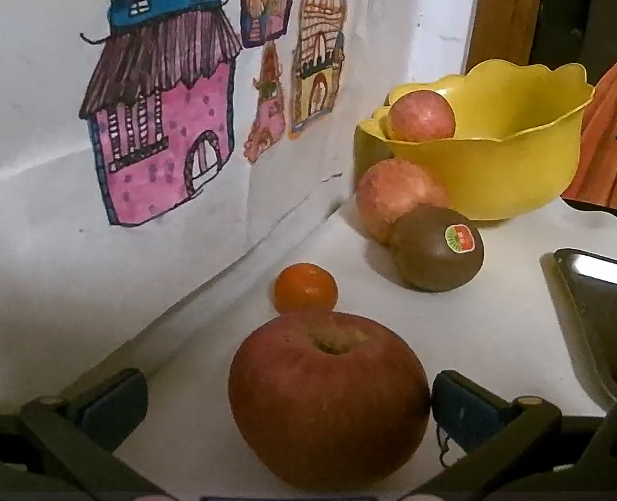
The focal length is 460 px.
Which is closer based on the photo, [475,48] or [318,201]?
[318,201]

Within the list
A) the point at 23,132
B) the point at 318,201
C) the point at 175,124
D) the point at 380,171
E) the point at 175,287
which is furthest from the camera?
the point at 318,201

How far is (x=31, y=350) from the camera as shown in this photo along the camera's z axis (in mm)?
114

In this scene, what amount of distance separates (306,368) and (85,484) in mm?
79

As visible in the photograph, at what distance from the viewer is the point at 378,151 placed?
0.389 meters

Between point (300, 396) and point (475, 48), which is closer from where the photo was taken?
point (300, 396)

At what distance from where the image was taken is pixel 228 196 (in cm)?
20.3

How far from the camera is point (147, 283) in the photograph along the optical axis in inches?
6.42

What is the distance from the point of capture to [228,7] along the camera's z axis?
163mm

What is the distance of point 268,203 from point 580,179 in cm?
80.1

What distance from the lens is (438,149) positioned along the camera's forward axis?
0.330 metres

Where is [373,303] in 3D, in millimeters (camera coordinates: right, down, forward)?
(39, 31, 274)

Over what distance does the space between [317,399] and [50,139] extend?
0.349 feet

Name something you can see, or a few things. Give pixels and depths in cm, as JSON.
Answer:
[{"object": "white table", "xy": [518, 235], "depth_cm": 40.4}, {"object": "fuzzy oval kiwi", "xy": [438, 247], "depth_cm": 26.9}, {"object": "scalloped yellow plastic bowl", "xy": [501, 160], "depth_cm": 31.7}]

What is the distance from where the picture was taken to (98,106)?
125 mm

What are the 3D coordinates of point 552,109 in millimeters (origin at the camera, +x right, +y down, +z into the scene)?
(239, -139, 389)

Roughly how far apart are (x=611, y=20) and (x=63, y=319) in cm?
93.2

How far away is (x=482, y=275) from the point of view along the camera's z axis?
1.075 ft
